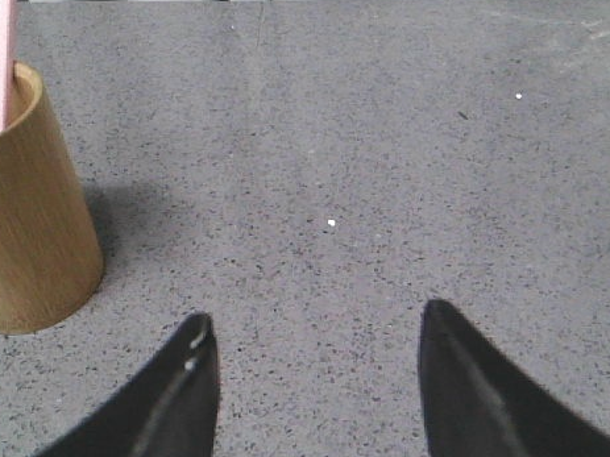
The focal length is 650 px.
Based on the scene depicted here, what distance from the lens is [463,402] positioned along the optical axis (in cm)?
8.8

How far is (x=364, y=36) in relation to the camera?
58.1 cm

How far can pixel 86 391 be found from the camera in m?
0.343

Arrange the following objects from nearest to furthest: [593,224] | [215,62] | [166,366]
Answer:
1. [166,366]
2. [593,224]
3. [215,62]

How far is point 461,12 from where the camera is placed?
60.6 cm

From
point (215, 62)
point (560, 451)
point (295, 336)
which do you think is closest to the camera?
point (560, 451)

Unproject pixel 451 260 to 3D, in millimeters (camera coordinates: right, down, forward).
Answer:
(89, 19, 398)

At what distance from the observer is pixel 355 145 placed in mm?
475

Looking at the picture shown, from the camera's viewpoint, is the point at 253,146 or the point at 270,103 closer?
the point at 253,146

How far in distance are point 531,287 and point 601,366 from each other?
0.057 meters

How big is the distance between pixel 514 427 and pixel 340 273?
0.317 metres

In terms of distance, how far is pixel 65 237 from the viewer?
0.341m

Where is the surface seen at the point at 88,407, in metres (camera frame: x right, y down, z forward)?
(-0.108, 0.089, 0.336)

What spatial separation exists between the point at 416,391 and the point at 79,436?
0.281 metres

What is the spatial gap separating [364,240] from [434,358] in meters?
0.309

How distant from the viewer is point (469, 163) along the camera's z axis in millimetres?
459

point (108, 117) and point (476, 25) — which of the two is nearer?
point (108, 117)

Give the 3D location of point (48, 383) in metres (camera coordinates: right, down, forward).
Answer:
(-0.132, 0.079, 0.346)

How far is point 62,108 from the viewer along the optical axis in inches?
20.21

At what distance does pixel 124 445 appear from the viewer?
0.075 metres

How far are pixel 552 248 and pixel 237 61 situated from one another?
305 millimetres

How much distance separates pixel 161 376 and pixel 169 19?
1.875 ft

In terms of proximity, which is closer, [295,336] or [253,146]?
[295,336]
